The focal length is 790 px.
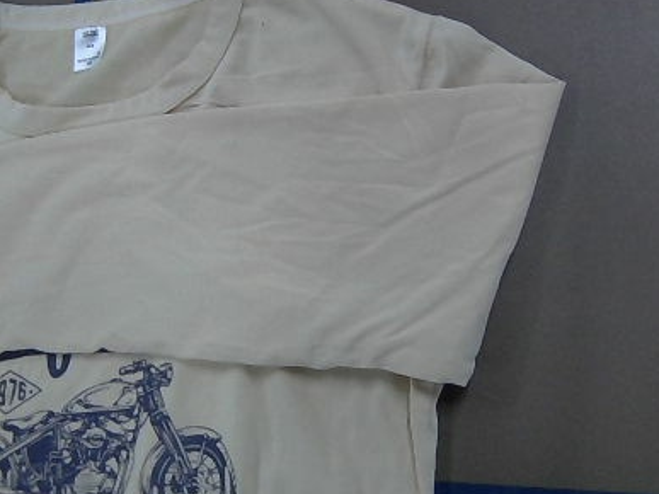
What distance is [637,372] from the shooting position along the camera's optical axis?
14.23 inches

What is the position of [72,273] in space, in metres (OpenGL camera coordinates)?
(-0.139, -0.014, -0.432)

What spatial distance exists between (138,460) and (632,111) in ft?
0.993

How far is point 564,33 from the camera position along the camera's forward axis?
0.393 m

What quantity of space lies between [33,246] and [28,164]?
4.8cm

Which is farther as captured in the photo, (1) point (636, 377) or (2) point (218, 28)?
(2) point (218, 28)

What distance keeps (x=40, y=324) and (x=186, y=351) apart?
0.085 m

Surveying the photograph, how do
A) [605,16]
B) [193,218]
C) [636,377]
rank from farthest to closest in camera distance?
[193,218], [605,16], [636,377]

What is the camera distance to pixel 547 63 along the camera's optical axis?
393mm

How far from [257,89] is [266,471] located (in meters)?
0.199

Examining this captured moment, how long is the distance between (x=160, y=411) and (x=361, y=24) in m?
0.228

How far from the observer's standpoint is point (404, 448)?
0.378 m

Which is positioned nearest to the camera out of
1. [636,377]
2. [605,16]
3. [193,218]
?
[636,377]

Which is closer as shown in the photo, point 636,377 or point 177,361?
point 636,377

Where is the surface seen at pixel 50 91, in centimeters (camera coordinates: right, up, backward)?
(-16.1, 9.0, -45.8)

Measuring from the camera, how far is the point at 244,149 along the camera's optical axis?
1.391ft

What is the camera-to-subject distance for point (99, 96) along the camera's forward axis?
44.9cm

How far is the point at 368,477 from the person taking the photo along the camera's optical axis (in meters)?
0.379

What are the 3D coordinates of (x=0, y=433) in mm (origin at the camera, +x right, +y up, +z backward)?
(-175, -99, -429)

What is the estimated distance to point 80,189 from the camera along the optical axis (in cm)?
44.2

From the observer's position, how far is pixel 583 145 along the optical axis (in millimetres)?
383

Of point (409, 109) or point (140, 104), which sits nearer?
point (409, 109)

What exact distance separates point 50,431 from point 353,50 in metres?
0.258
